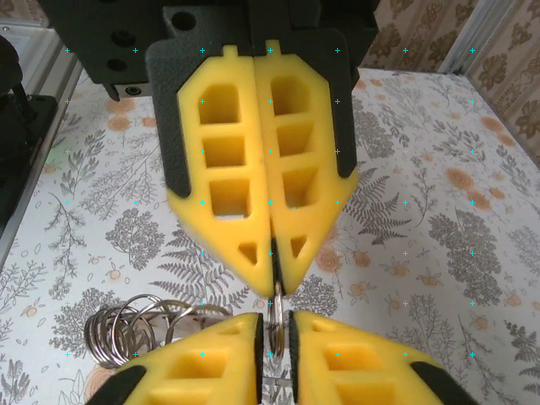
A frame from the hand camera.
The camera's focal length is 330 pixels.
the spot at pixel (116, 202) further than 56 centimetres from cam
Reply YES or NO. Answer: NO
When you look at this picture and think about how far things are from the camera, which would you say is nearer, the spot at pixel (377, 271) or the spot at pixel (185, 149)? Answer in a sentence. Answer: That would be the spot at pixel (185, 149).
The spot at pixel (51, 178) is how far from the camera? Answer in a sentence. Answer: It's about 37.5 centimetres away.
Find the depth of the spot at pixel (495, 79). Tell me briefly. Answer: 64.5 centimetres.
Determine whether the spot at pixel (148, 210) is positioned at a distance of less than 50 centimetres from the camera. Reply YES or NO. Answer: YES
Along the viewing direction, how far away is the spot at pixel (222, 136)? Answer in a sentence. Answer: The depth is 8.3 centimetres.
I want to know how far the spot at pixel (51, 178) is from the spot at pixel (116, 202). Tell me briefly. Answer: ~8.4 centimetres
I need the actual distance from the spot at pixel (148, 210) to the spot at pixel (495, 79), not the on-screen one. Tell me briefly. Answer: About 69.2 centimetres, straight-line.
